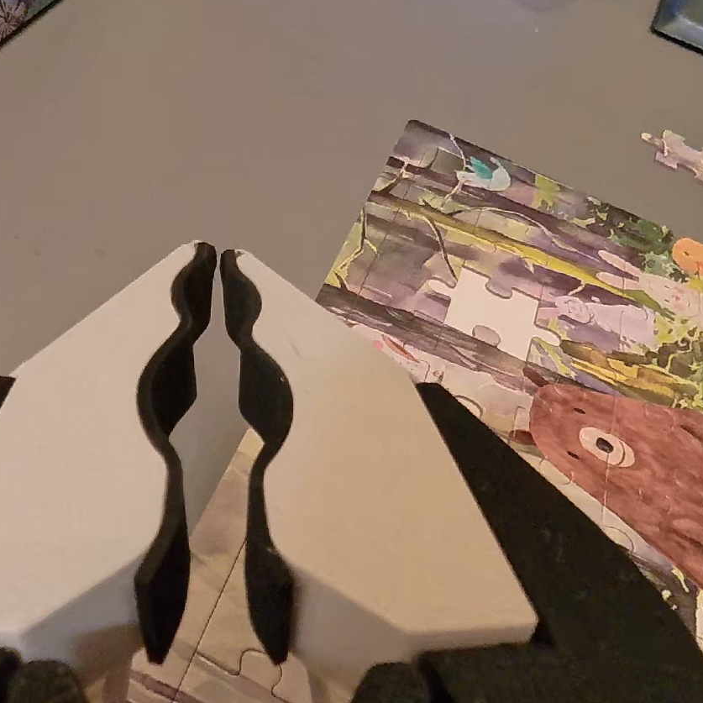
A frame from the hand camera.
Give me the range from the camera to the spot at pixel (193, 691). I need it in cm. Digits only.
15.6
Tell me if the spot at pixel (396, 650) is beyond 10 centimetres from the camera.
No
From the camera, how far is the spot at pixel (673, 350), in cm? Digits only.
28.3
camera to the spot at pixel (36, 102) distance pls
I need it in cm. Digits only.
25.0
